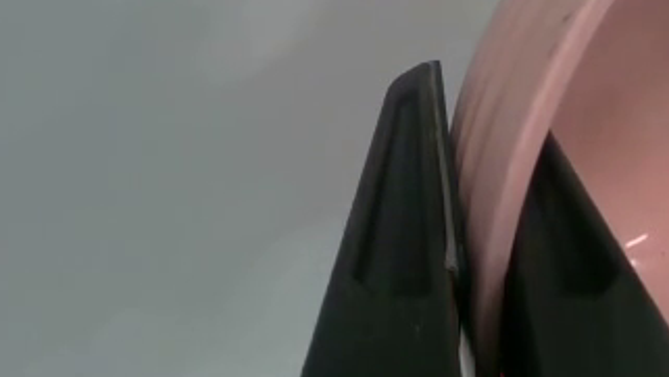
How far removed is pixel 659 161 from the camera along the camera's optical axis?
5.59 inches

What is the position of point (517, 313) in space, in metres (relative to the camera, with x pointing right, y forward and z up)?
(0.021, 0.076, -0.014)

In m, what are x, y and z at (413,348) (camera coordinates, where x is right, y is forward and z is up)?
(0.008, 0.071, -0.016)

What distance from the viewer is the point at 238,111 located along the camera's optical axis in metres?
0.164

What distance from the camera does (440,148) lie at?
0.094m

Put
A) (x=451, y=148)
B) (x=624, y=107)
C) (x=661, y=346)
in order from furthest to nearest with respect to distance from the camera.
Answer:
1. (x=624, y=107)
2. (x=451, y=148)
3. (x=661, y=346)

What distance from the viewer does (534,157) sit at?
0.075m

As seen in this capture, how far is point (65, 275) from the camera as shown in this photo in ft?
0.560

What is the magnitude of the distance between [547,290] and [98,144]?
10.5 centimetres

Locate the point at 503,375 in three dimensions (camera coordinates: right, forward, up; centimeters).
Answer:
(1.9, 7.9, -2.1)

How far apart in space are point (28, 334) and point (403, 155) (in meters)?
0.124

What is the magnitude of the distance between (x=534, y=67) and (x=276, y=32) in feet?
0.286

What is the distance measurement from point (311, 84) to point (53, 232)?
6.7 centimetres

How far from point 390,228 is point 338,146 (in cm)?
11.5

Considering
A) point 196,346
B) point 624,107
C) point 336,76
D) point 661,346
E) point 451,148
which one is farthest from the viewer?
point 196,346

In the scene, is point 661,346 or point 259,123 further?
point 259,123

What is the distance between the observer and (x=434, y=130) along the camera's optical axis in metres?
0.096

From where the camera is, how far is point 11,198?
0.149 meters

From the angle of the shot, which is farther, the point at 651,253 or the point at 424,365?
the point at 651,253

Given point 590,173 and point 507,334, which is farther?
point 590,173

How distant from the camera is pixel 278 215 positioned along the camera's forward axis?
0.669ft

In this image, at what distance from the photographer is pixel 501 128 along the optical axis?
80 millimetres

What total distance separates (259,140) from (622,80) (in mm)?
89
